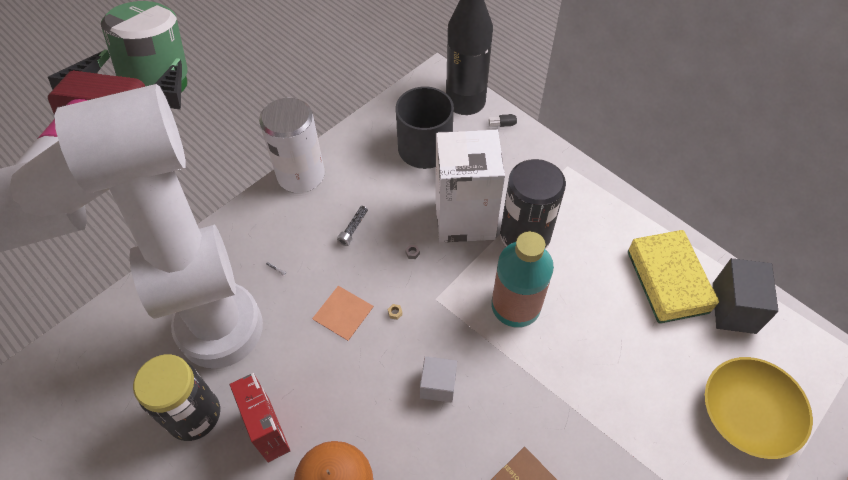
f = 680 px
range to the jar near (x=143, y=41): 79.2cm
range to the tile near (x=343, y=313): 82.5cm
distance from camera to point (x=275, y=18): 210.3cm
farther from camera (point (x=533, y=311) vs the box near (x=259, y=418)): point (x=533, y=311)
